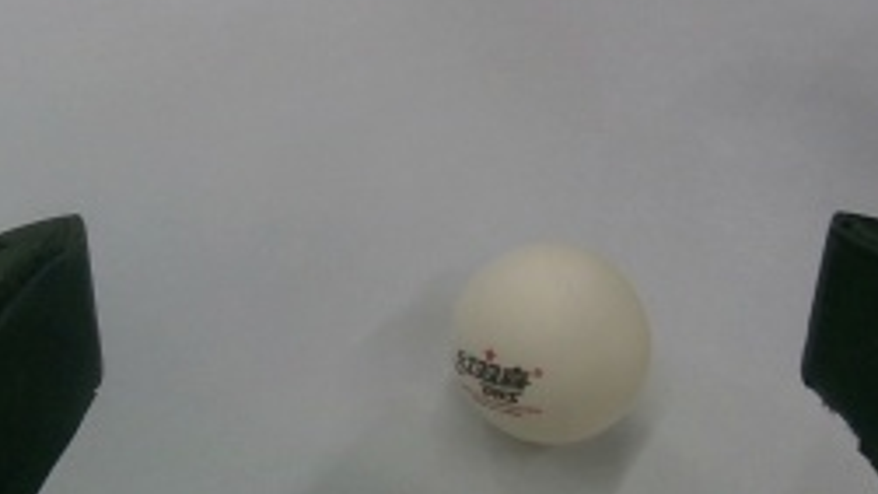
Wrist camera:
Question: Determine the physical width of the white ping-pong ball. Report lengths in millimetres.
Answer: About 37 mm.

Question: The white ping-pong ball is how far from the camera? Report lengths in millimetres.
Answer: About 140 mm.

